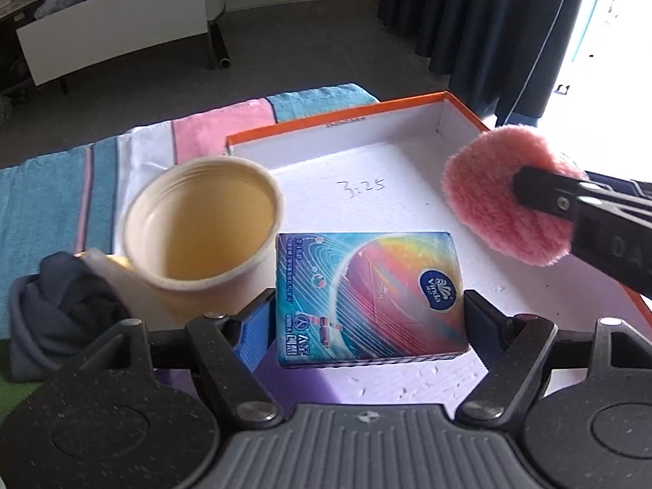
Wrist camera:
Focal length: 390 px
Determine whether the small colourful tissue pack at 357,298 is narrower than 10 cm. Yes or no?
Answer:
yes
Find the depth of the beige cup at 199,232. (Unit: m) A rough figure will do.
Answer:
0.21 m from the camera.
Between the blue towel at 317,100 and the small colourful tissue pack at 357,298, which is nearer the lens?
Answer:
That's the small colourful tissue pack.
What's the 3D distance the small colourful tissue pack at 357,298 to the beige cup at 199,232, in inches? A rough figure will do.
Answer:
Looks like 5 in.
